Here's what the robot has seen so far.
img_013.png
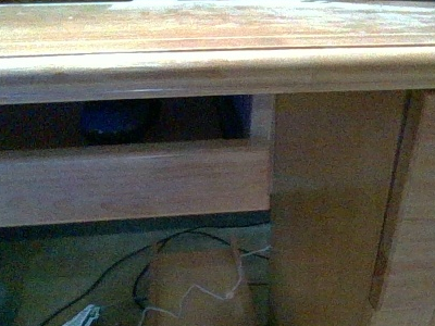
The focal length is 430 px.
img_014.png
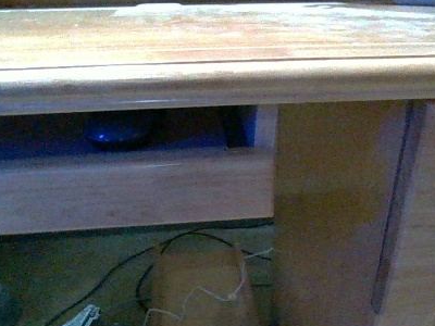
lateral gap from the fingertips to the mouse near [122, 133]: 9 centimeters left.
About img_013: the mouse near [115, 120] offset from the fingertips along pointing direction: 22 centimeters.
